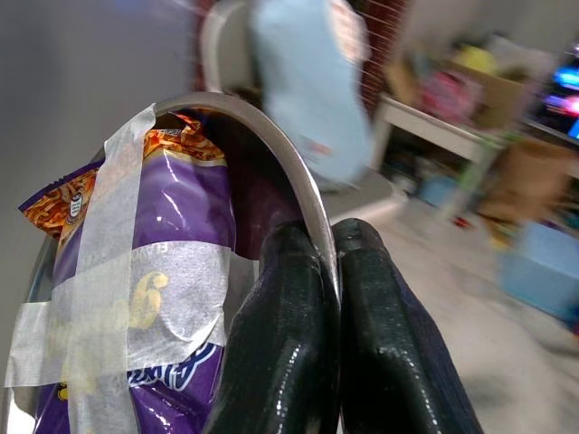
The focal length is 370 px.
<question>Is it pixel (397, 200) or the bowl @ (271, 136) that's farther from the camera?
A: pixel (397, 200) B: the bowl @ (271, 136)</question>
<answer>A</answer>
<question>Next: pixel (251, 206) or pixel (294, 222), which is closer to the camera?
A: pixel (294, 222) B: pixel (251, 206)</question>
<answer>A</answer>
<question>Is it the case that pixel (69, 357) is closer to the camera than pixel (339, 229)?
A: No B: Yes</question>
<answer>A</answer>
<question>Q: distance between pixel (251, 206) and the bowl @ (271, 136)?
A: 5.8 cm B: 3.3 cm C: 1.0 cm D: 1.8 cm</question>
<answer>B</answer>
